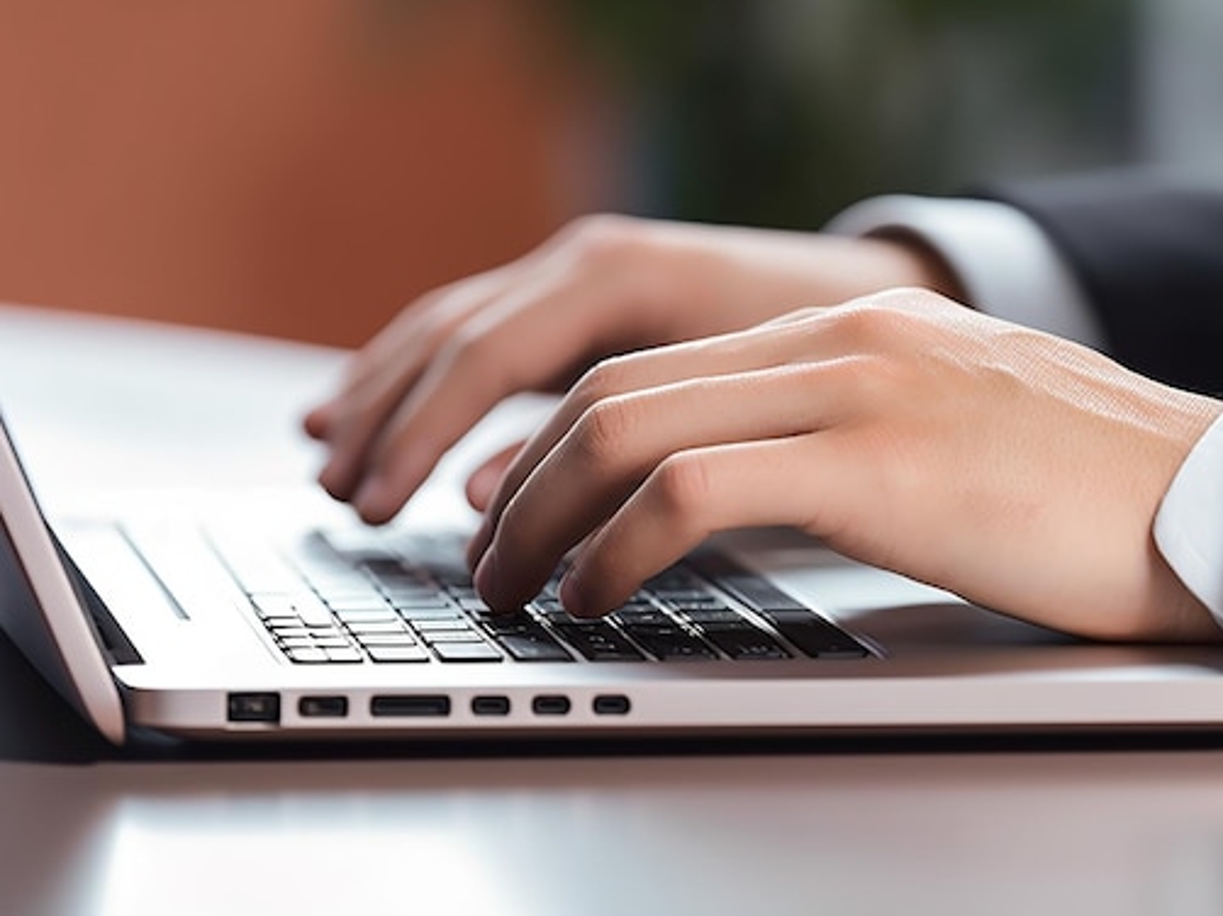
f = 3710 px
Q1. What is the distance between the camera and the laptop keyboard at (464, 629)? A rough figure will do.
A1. 94 cm.

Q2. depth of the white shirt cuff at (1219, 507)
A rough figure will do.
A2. 93 cm.

